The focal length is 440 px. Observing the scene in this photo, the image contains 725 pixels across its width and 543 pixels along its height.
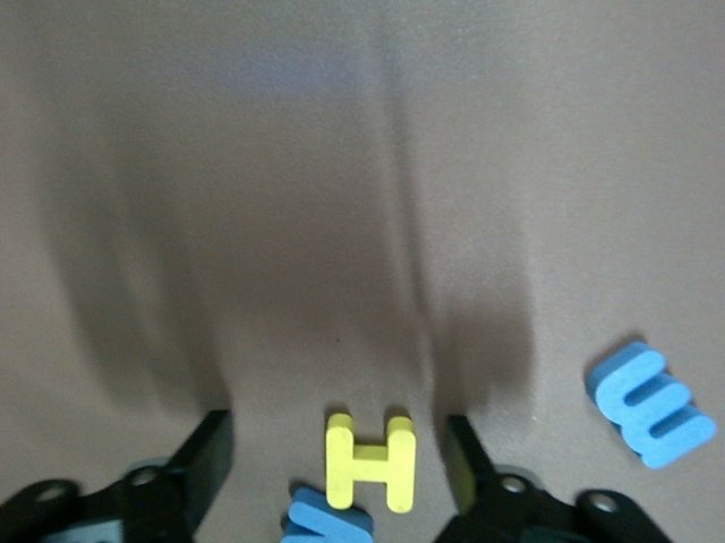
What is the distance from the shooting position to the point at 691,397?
0.14m

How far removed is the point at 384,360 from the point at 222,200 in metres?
0.07

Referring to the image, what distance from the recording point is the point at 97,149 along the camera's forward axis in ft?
0.44

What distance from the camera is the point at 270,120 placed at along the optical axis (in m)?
0.13

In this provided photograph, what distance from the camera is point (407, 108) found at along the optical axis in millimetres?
126

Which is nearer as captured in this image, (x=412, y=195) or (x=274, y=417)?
(x=412, y=195)

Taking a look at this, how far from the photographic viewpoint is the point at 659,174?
12.5 cm

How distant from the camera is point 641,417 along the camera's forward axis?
135mm

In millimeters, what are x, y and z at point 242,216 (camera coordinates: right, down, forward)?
(-38, -19, 137)

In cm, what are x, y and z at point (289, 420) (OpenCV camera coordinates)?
(-2.6, 5.0, 15.1)

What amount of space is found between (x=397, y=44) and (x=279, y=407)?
12.0 cm

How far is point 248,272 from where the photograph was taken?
5.53 inches

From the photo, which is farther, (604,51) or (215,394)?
(215,394)

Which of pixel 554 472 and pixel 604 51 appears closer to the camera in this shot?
pixel 604 51

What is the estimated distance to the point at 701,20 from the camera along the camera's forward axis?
11.5 centimetres

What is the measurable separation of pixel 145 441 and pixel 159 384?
0.02m

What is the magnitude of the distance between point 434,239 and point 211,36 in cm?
8.8

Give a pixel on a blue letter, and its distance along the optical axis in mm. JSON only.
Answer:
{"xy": [329, 522], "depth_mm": 150}
